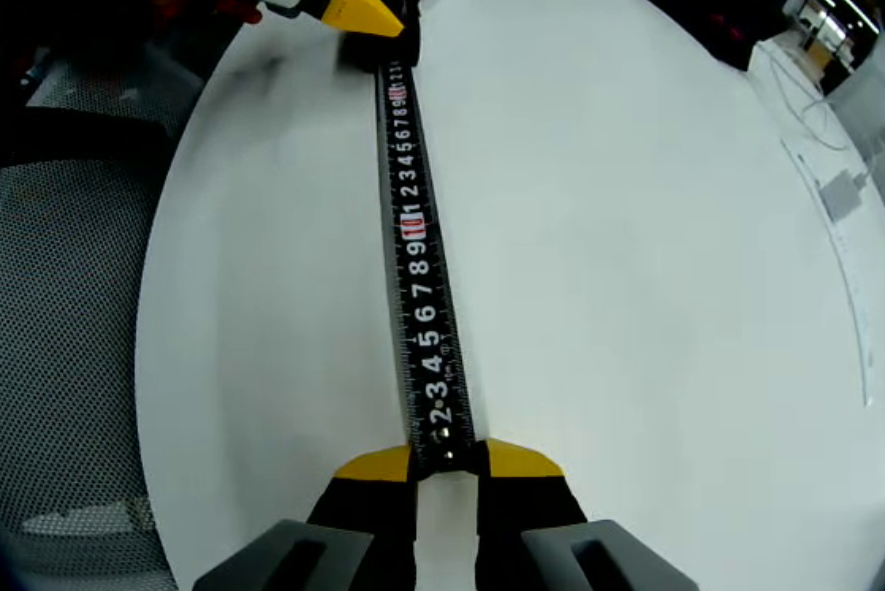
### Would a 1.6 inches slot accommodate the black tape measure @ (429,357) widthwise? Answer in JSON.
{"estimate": true}

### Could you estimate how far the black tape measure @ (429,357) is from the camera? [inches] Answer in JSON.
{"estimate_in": 4.6}

